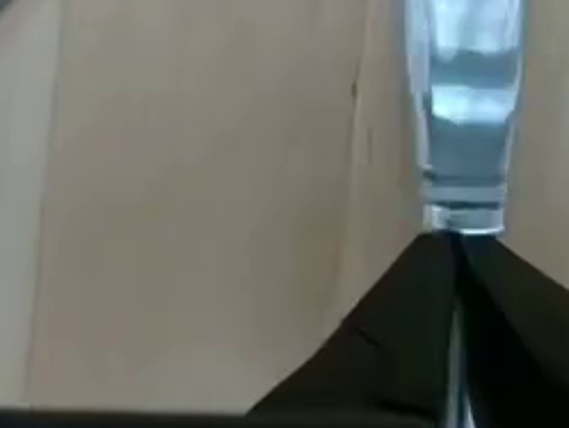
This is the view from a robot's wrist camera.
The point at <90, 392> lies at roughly 0.125 m from the camera.
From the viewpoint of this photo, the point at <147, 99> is 0.118 m away.
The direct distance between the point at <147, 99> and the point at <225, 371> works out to 0.045 m.
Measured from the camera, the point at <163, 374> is 0.123 m away.
